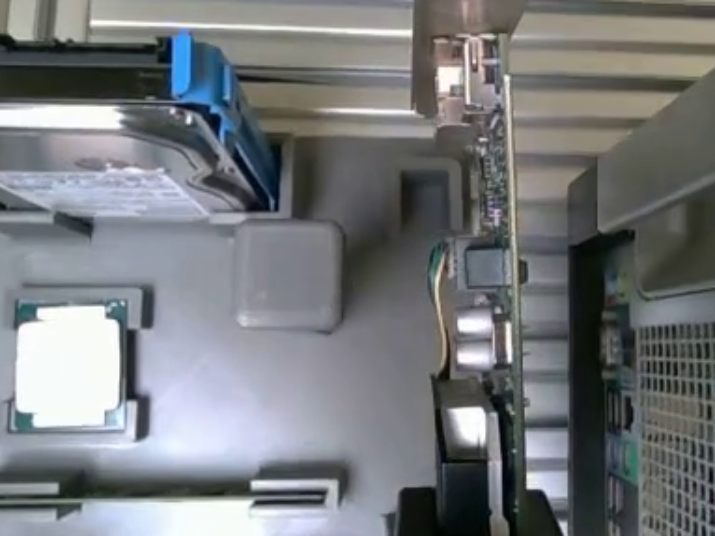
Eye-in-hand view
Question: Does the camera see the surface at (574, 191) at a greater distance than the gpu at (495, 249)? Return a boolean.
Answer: True

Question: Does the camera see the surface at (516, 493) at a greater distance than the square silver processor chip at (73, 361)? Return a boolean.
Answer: False

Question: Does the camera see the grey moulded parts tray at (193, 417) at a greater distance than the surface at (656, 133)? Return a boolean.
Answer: True

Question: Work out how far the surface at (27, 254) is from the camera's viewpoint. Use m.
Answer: Somewhere near 0.33 m.

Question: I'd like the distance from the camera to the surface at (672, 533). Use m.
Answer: About 0.24 m from the camera.

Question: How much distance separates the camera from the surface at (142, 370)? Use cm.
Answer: Estimated at 33 cm.

